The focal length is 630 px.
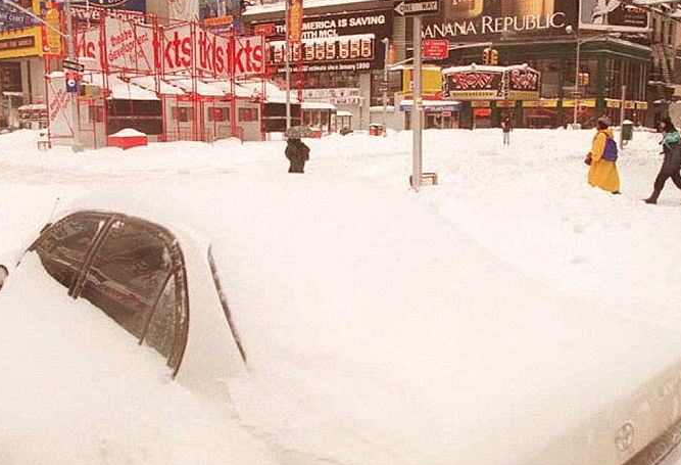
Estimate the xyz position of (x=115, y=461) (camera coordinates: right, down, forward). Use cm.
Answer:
(-75, 77, 213)

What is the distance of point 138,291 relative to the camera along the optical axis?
8.48ft

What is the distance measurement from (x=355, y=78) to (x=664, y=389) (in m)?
64.1

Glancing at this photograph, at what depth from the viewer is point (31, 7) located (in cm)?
6489

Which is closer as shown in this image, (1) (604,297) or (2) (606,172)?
(1) (604,297)

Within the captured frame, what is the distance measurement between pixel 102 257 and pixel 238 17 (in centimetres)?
4873

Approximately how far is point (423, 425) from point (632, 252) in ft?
22.5

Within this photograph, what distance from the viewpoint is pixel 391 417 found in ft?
5.70

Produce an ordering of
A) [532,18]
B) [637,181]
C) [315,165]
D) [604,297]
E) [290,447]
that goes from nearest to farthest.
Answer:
1. [290,447]
2. [604,297]
3. [637,181]
4. [315,165]
5. [532,18]

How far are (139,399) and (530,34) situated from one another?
67227 millimetres

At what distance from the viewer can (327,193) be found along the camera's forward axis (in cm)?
306

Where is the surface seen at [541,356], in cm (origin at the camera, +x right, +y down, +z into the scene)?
(66, 40, 205)

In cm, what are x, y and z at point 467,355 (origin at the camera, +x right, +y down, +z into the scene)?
(40, 39, 199)

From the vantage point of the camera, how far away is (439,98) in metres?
65.8

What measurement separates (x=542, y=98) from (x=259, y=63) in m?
37.6

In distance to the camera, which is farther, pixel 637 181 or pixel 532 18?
pixel 532 18

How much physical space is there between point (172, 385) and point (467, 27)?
6931 cm

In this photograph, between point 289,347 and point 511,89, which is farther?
point 511,89

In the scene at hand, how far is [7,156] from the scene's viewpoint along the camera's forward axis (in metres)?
25.5

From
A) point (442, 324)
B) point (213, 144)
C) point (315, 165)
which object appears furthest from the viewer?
point (213, 144)

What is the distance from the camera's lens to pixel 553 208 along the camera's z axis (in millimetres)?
10605

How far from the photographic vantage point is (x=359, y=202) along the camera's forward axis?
302 centimetres

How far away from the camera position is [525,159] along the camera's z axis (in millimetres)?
22538
